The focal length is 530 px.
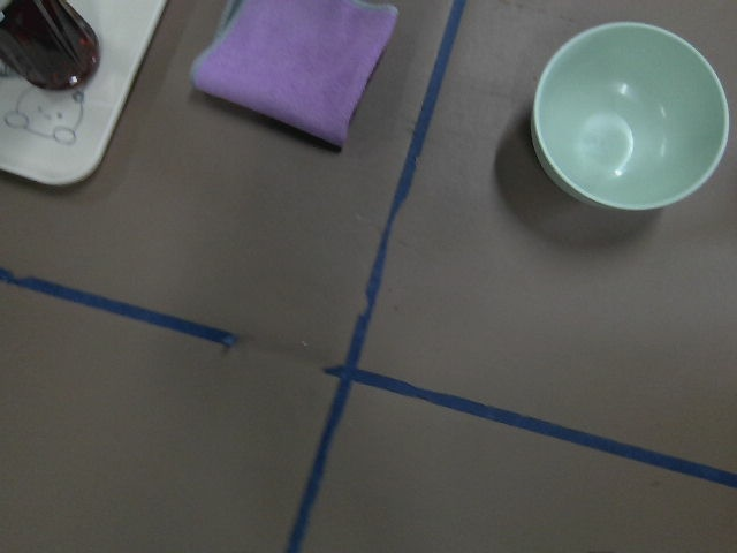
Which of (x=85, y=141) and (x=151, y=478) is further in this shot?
(x=85, y=141)

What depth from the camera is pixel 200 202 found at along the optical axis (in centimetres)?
41.4

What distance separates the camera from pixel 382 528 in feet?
1.273

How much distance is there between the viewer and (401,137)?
0.421 metres

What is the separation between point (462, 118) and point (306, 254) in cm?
16.4

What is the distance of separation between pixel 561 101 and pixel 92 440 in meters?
0.430

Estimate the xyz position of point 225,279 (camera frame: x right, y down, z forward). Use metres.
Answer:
(-0.111, 0.003, 0.407)

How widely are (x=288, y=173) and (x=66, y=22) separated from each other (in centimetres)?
18.8

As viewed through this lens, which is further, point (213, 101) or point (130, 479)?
point (213, 101)

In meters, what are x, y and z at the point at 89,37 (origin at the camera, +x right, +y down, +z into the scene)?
(-0.215, -0.182, 0.407)

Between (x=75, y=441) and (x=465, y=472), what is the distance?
289 mm

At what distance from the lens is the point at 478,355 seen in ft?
1.322

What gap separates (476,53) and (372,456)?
1.070ft

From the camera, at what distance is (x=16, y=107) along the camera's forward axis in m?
0.420

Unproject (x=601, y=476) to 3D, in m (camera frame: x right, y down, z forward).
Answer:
(0.171, 0.149, 0.394)

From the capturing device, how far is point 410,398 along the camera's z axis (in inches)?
15.70

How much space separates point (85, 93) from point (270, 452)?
31.5 centimetres

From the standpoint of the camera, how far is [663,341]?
405 millimetres

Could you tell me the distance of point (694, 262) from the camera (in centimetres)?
41.2

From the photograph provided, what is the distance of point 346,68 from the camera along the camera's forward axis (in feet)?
1.341

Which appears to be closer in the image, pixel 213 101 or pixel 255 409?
pixel 255 409
